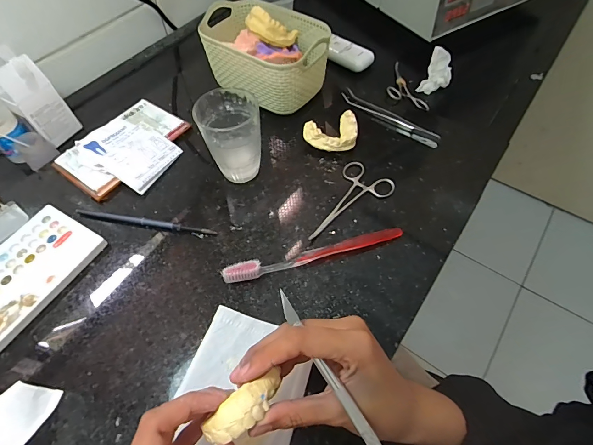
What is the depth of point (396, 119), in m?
0.457
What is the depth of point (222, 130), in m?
0.360
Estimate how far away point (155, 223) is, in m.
0.377
